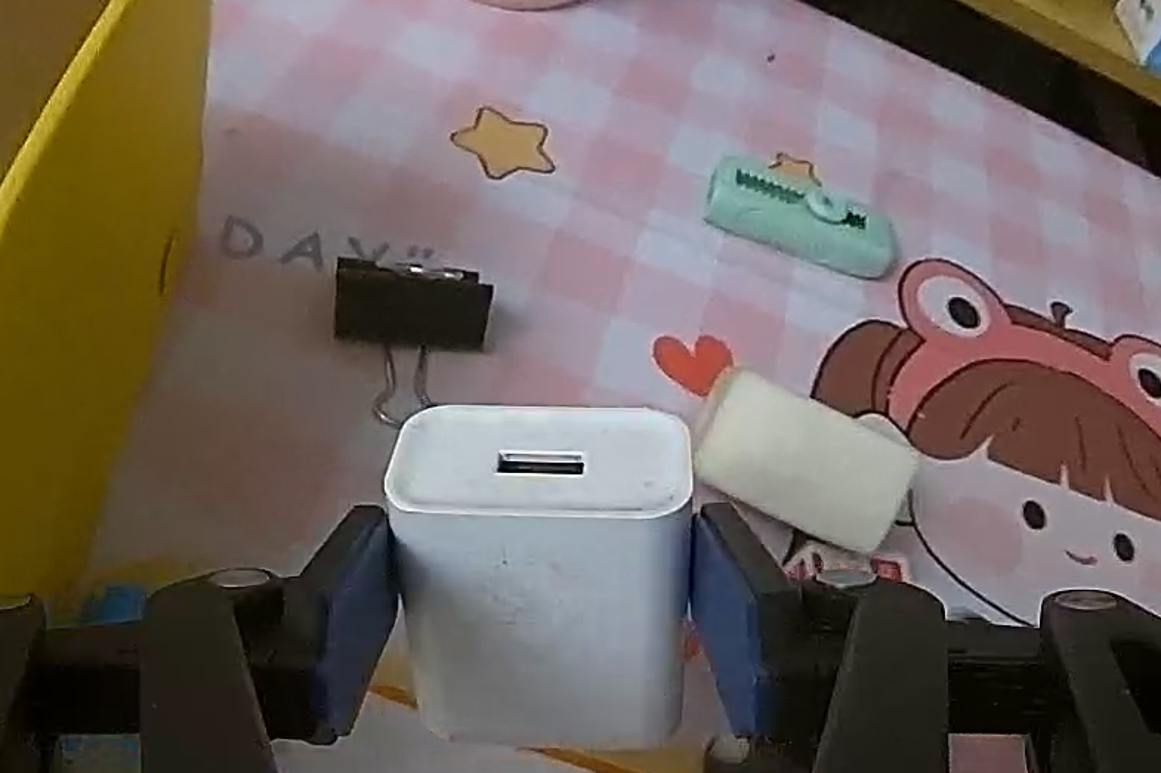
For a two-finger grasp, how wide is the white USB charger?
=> Around 4 centimetres across.
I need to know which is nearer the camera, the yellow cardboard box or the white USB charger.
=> The white USB charger is closer.
